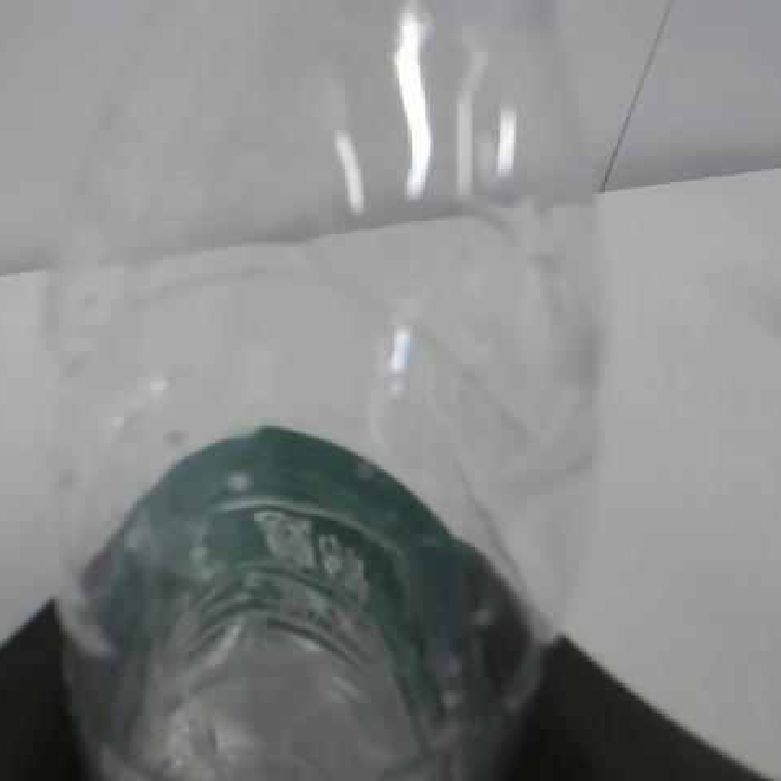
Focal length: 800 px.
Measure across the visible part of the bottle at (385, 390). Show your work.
True size ≈ 19.3 cm
Edge pixels: (56, 390), (594, 390)
Size in the image = 594 - 56 = 538 px
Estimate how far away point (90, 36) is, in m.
0.29
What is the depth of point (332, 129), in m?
0.37
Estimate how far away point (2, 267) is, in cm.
32.6
